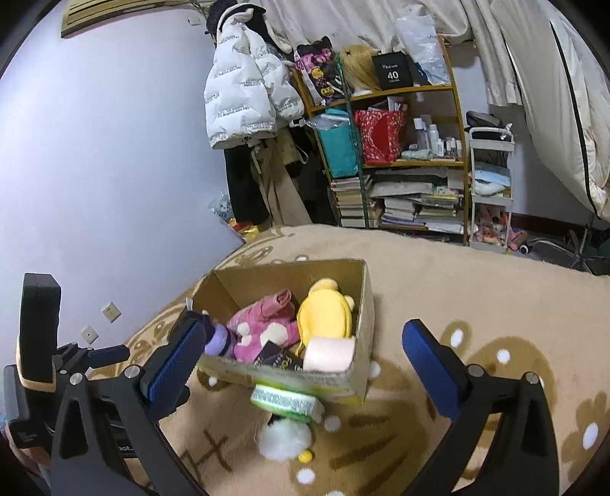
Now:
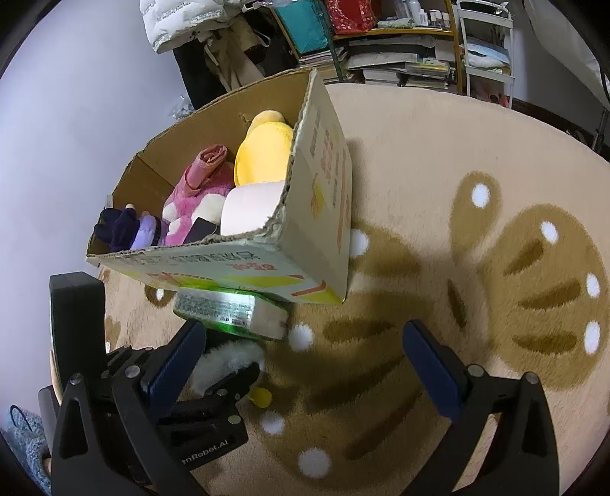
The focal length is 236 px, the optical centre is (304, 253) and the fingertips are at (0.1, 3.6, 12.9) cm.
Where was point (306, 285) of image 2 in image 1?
[346, 394]
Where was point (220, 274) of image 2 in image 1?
[299, 384]
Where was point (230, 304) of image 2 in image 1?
[298, 400]
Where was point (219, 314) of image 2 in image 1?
[289, 405]
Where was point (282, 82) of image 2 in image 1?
[343, 264]
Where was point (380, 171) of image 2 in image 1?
[393, 321]
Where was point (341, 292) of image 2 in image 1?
[362, 398]
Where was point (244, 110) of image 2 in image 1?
[311, 273]
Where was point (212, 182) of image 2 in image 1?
[277, 315]
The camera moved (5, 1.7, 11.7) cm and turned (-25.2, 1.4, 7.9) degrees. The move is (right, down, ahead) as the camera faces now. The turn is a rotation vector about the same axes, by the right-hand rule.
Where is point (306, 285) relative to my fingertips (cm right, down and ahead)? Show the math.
Match in image 1: (346, 394)
Lens distortion: too large to triangulate
Depth by eye ≈ 12.8 cm
Right of the camera = (x − centre x) × depth / focal length = (306 − 304) × 12.8 / 236 = 0.1 cm
Down from the camera = (y − centre y) × depth / focal length = (285 − 253) × 12.8 / 236 = 1.7 cm
Offset = (right, down, depth) − fingertips = (0.1, 1.7, 12.8) − (0.1, 3.6, 12.9) = (0.0, -1.9, -0.1) cm
Between the fingers? no
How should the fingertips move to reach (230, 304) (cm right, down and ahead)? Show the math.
Match in image 1: (298, 400)
Lens distortion: too large to triangulate
Depth by eye ≈ 14.3 cm
Right of the camera ≈ -4.7 cm
Down from the camera ≈ 3.2 cm
Offset = (right, down, depth) − fingertips = (-4.7, 3.2, 14.3) − (0.1, 3.6, 12.9) = (-4.8, -0.4, 1.4) cm
Between the fingers? maybe
